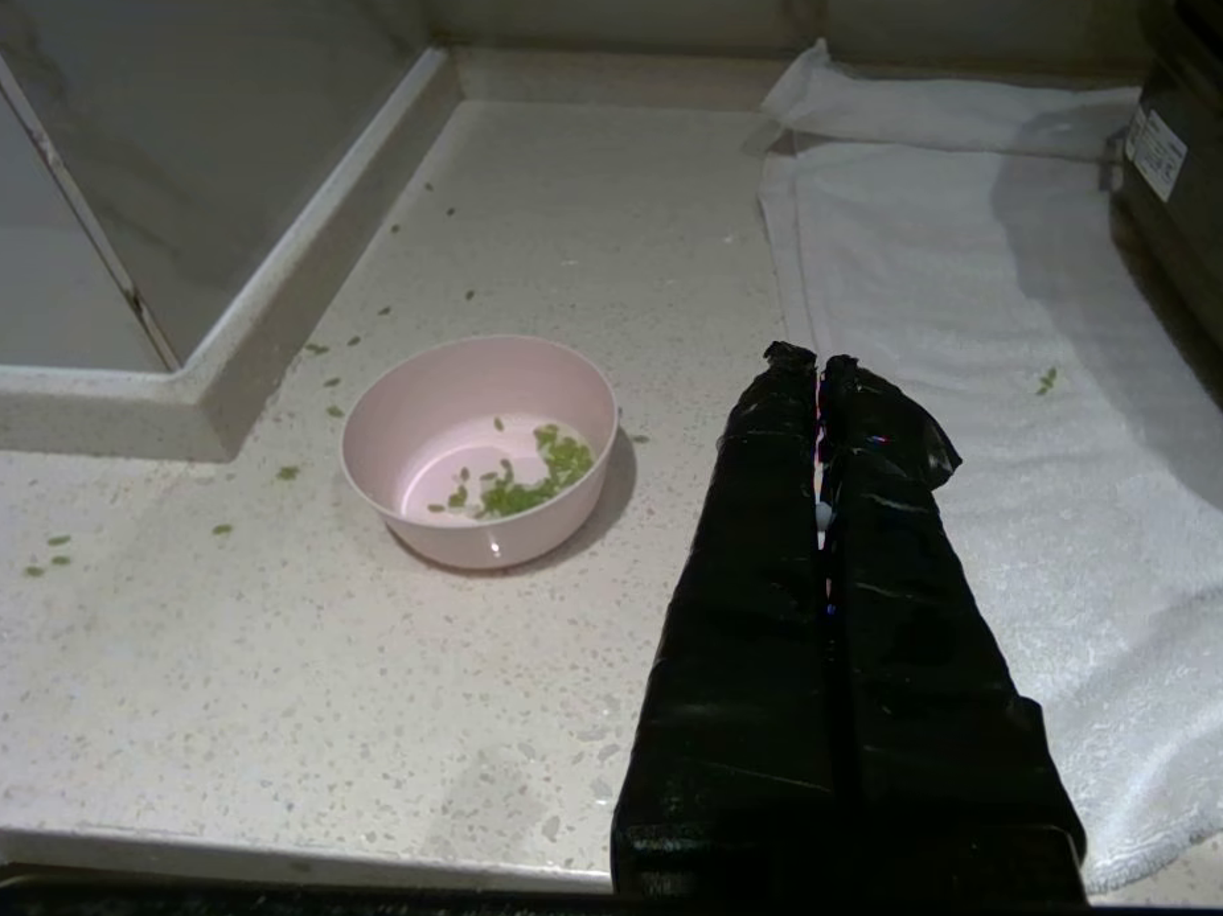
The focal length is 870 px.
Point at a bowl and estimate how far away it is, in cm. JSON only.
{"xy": [446, 423], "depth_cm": 42.2}
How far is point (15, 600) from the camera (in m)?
0.361
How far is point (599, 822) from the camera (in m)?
0.307
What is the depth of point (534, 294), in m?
0.518
